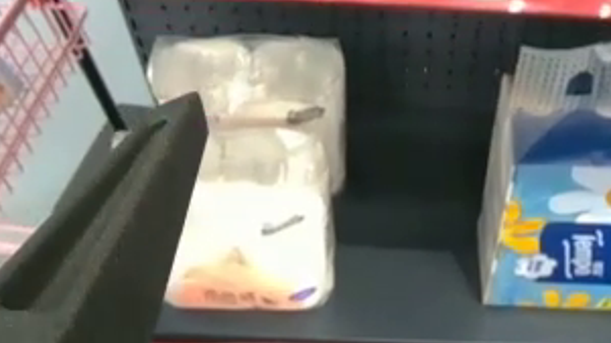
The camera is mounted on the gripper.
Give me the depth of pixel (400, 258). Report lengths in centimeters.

62.2 cm

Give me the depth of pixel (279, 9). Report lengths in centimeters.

66.5 cm

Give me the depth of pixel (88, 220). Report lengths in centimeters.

9.7 cm

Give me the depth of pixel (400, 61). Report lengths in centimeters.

68.7 cm

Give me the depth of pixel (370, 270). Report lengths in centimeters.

61.8 cm

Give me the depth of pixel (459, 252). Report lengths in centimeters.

62.0 cm

